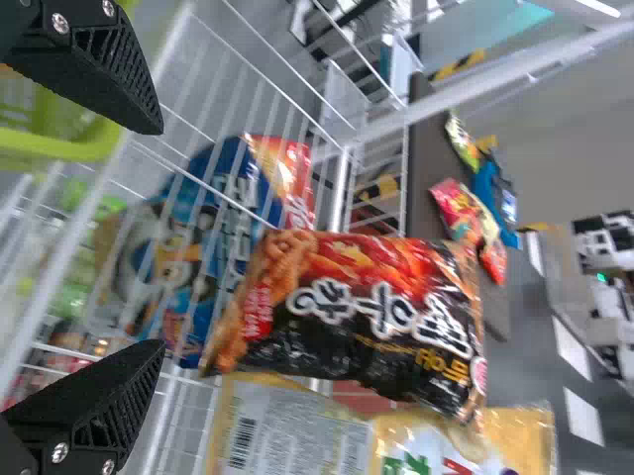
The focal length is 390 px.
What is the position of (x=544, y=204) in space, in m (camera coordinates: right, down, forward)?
(1.164, -0.162, 2.025)

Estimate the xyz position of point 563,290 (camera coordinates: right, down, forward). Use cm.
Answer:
(351.8, 80.8, 563.7)

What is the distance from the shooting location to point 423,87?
138.1 cm

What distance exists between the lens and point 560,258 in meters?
5.91

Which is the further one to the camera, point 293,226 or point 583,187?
point 583,187

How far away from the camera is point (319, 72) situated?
2264 mm

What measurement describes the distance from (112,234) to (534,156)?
1.81 m

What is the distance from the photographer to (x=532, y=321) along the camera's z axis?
4466 mm

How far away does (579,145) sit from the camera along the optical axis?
1.68 m

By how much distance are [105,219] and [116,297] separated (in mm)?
125

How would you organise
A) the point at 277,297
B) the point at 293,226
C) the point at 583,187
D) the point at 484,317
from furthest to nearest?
1. the point at 583,187
2. the point at 484,317
3. the point at 293,226
4. the point at 277,297

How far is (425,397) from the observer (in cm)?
25.6

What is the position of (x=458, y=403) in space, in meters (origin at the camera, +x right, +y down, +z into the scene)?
(0.089, 0.110, 0.253)

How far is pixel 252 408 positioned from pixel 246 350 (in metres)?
0.04

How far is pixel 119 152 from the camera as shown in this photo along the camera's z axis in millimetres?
288

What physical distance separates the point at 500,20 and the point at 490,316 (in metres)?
1.65

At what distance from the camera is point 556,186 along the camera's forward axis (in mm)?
1904

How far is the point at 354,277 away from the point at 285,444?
125mm

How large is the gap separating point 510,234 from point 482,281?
1.030 ft

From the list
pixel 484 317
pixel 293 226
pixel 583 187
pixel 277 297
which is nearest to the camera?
pixel 277 297

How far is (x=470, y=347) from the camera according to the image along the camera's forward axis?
0.886ft

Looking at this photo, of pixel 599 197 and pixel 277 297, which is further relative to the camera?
pixel 599 197

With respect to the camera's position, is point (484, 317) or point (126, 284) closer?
point (126, 284)
